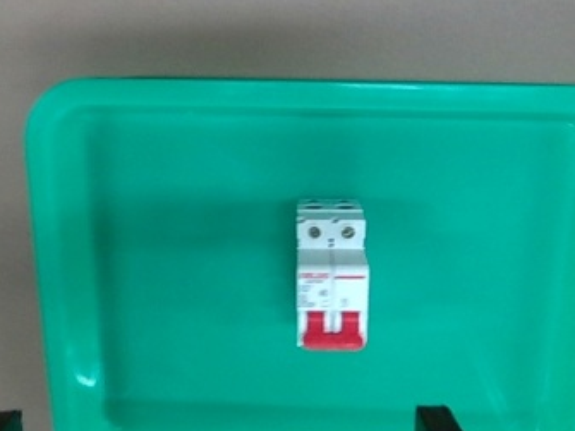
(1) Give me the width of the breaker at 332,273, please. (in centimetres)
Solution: 3.5
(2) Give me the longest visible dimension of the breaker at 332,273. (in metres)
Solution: 0.075
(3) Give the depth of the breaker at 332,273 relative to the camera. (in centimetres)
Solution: 33.1
